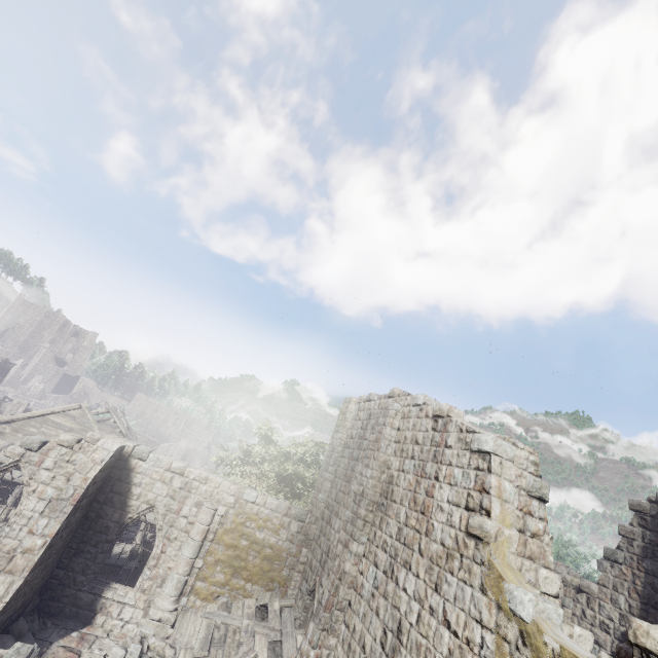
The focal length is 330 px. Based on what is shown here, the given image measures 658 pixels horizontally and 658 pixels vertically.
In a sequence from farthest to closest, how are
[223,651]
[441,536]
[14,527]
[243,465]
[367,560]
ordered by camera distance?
[243,465]
[14,527]
[223,651]
[367,560]
[441,536]

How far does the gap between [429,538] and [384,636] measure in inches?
109

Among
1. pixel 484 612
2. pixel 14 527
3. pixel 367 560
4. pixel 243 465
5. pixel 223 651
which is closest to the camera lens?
pixel 484 612

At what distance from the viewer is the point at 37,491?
505 inches

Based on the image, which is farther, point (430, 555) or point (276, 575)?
point (276, 575)

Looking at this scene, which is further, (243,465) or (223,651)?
(243,465)

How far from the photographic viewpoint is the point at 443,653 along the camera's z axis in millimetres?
6867

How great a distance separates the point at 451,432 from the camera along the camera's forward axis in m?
9.73

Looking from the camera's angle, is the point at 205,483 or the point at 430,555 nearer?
the point at 430,555

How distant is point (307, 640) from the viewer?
10461 mm

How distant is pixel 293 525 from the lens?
15391mm

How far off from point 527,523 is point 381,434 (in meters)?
5.52

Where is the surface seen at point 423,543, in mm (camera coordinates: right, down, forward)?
(2511, 5722, 8781)

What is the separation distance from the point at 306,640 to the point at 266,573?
15.1ft

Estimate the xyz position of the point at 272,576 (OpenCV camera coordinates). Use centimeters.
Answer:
(-248, 1096, 1458)

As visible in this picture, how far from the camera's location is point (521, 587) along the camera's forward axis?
6.26m

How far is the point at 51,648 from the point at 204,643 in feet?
15.4

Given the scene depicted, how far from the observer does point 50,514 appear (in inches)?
418

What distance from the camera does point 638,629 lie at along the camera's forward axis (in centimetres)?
418

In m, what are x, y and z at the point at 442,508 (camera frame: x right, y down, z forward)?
(3.01, 4.75, 8.71)

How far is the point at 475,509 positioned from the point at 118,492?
13.8 metres

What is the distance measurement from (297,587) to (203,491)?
5.97m

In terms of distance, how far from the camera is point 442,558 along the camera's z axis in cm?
798
